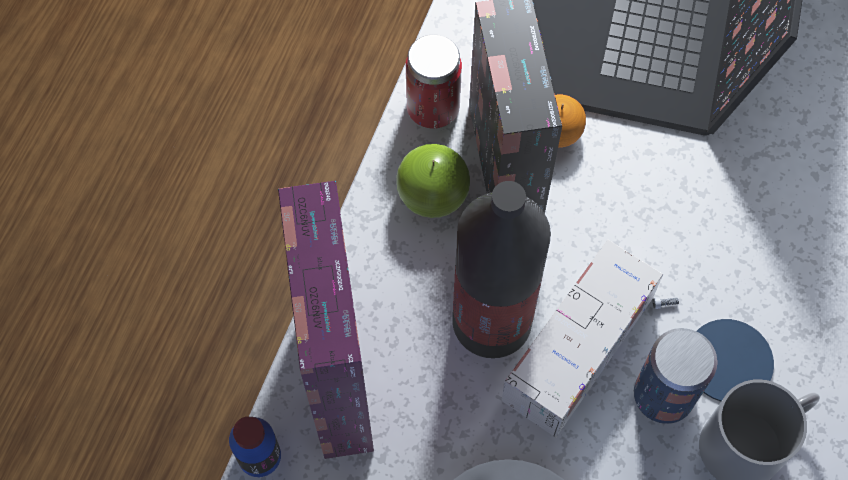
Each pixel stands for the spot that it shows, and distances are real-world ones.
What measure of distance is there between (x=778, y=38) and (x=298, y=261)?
569 mm

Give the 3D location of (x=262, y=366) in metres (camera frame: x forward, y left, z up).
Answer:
(2.157, 0.271, -0.212)

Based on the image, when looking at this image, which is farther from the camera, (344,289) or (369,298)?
(369,298)

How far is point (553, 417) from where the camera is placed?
1313 mm

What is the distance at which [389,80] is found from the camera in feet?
7.825

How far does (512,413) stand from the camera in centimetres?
137.5

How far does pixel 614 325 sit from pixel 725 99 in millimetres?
313

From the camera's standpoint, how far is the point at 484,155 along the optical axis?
1.450 meters

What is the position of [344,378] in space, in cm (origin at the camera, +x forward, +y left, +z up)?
(112.4, 6.9, -12.1)

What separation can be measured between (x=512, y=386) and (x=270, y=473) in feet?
0.887

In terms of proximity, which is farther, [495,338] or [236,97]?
[236,97]

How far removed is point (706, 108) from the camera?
1515 millimetres

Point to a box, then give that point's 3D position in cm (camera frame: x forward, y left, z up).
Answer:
[325, 318], at (110.6, 8.5, -6.8)

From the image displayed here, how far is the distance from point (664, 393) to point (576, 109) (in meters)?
0.359

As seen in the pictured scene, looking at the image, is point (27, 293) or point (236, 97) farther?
point (236, 97)

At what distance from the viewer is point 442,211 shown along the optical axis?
4.679 feet

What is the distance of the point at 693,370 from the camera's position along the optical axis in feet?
4.155

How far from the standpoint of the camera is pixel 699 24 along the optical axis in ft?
5.123
